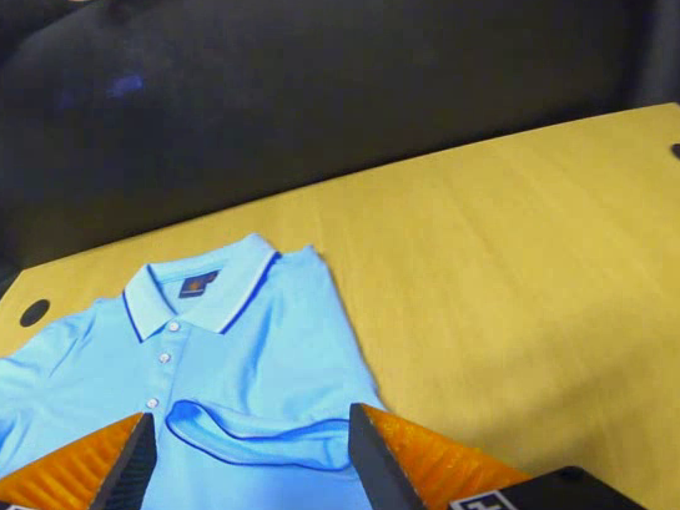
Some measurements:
<question>How far into the scene is point (457, 322), counting from the camera in cm?</question>
<answer>25.4</answer>
<question>Find a blue shirt. Give the pixel, then the depth in cm.</question>
<answer>(243, 388), 25.3 cm</answer>
<question>Where along the depth axis is point (100, 216), counting from the camera in cm?</question>
<answer>44.1</answer>
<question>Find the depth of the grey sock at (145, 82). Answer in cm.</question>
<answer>Not in frame.</answer>
